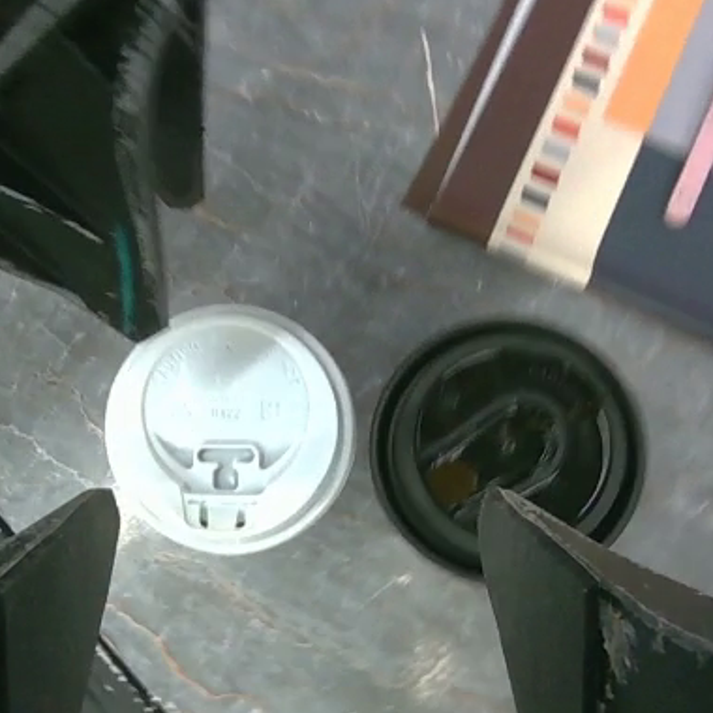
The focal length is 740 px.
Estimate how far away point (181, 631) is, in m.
0.35
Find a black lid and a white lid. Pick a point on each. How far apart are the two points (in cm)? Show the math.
Black lid: pixel (501, 402), depth ≈ 23.3 cm
White lid: pixel (229, 411), depth ≈ 25.9 cm
Difference across the image ≈ 8.9 cm
Depth difference = 25.9 - 23.3 = 2.6 cm
Straight-line distance = √(difference across the image² + depth difference²) = √(8.9² + 2.6²) = 9.3 cm
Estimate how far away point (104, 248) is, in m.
0.19
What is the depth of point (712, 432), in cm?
34.8
